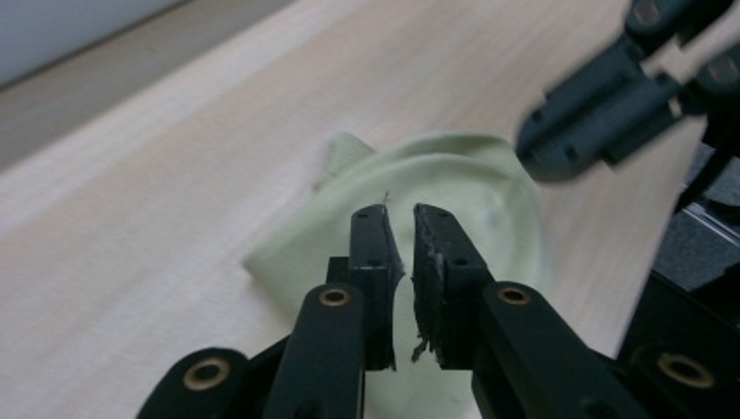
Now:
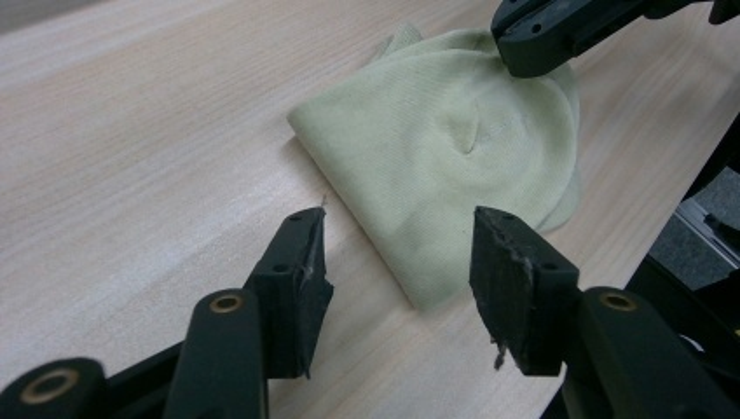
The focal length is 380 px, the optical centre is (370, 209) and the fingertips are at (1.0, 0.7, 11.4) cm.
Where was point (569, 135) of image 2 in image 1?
[529, 215]
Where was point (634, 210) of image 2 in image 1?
[611, 270]
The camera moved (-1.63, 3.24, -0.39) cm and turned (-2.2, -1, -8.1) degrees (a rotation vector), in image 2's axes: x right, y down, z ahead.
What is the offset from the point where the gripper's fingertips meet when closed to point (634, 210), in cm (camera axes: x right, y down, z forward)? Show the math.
In image 1: (611, 270)
Lens distortion: small
Without the rotation = (611, 270) rotated by (2.2, 1, 8.1) degrees = (609, 290)
Disparity in y = 290 - 210 = 80 px
Pixels from centre = 290 - 209 = 81 px
Depth = (focal length * move down - pixels from centre * move ahead) / disparity = (380 * 3.24 - 81 * (-0.39)) / 80 = (1231.2 - (-31.59)) / 80 = 1262.79 / 80 = 15.8 cm
Right of the camera = (x - centre x) * depth / focal length = (634 - 370) * 15.8 / 380 = 11.0 cm
Down from the camera = (y - centre y) * depth / focal length = (210 - 209) * 15.8 / 380 = 0.0 cm
From the fingertips = (right, down, depth) - fingertips = (11.0, 0.0, 15.8) - (1.0, 0.7, 11.4) = (10.0, -0.7, 4.4) cm
Between the fingers? no
